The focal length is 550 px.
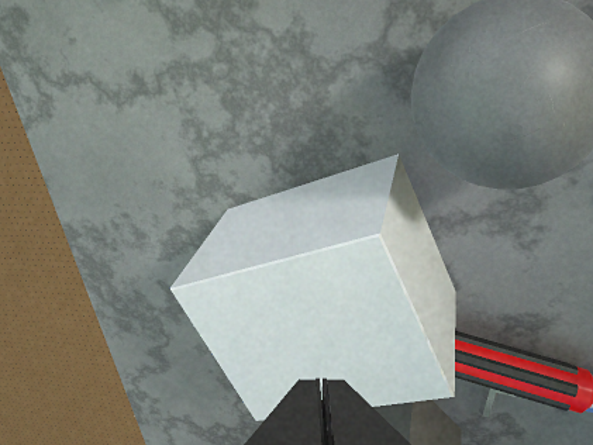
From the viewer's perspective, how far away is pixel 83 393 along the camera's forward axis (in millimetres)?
1820

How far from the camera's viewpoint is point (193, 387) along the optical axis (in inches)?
14.62

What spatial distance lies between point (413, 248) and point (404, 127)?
5.5 centimetres

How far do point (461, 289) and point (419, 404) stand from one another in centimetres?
7.7

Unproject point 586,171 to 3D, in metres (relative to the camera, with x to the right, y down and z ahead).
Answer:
(0.123, -0.022, 0.230)

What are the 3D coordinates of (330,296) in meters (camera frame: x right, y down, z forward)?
(0.013, 0.028, 0.210)

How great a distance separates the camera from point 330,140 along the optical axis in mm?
253

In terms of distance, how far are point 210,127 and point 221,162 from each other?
0.75 inches

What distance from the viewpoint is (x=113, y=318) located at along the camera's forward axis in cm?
35.6

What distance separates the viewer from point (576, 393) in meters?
0.264

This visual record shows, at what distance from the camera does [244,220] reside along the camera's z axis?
10.29 inches

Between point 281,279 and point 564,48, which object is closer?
point 564,48

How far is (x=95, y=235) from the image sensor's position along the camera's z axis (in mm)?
322

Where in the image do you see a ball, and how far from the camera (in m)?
(514,90), 0.159 m

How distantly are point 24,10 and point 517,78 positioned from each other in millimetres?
227

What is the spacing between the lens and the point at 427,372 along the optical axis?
0.711ft

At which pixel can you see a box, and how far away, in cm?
[327,292], 20.9 cm

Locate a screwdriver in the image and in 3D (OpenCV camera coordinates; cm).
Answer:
(531,376), at (11.4, 7.5, 26.7)
